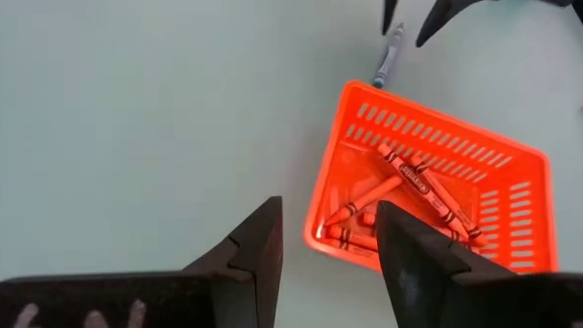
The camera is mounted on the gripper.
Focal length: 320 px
the orange basket seen at column 431, row 194 range from camera (centimetres) = 23
nearer the camera, the spot at pixel column 8, row 239 or the spot at pixel column 263, row 313 = spot at pixel column 263, row 313
lens-to-spot at pixel column 52, row 268 distance (centimetres) = 19
the spot at pixel column 27, row 269 depth estimate (centimetres) = 18
3D distance between the orange basket seen at column 431, row 194 and the spot at pixel column 410, row 60 (centimetres) = 14
camera-to-spot at pixel column 129, row 128 distance (centimetres) = 23
farther target (the spot at pixel column 410, row 60, the spot at pixel column 123, row 244) = spot at pixel column 410, row 60
est. distance the spot at pixel column 8, row 239 to the spot at pixel column 52, row 268 (centimetres) = 3
